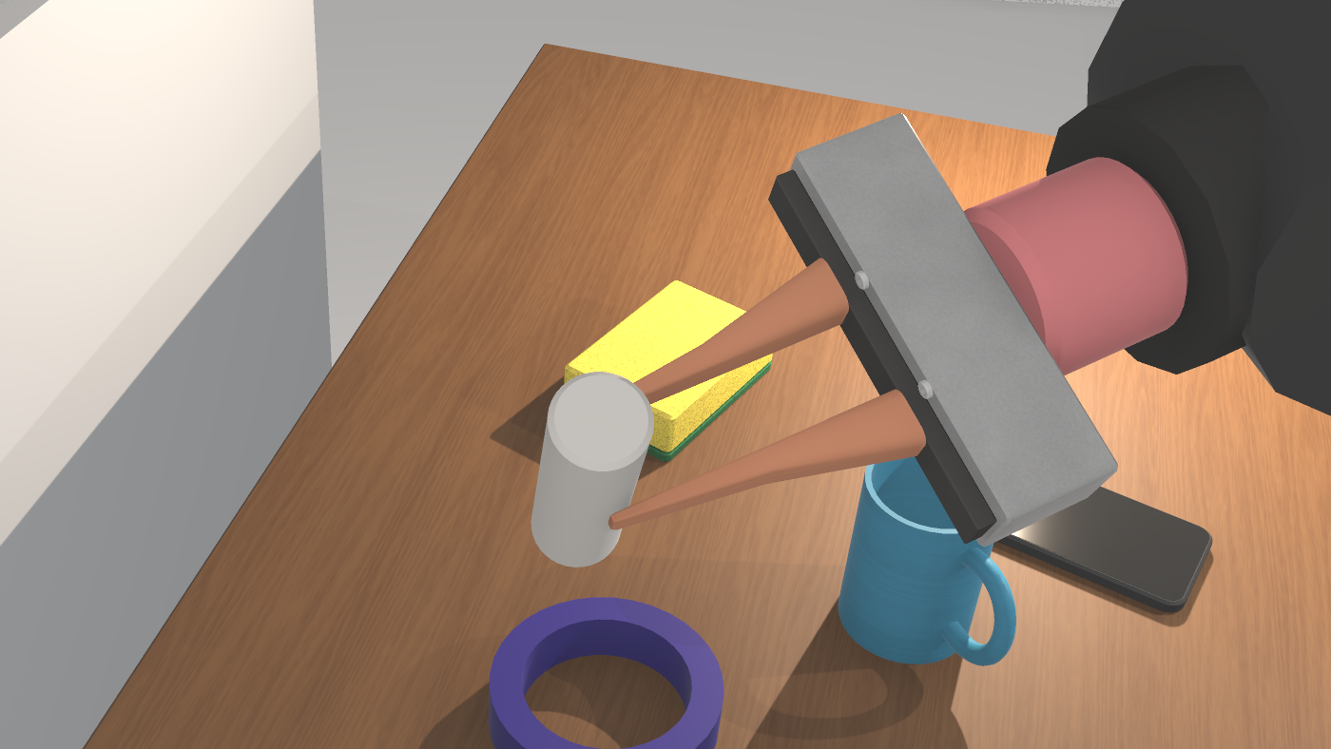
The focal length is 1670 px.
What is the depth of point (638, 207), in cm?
110.3
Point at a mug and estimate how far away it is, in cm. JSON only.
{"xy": [917, 575], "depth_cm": 76.5}
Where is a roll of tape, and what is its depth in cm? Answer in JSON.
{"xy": [611, 637], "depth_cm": 78.1}
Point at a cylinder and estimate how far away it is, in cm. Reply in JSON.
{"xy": [588, 466], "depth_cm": 37.8}
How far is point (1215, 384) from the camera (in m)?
1.000
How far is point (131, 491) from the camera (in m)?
1.171
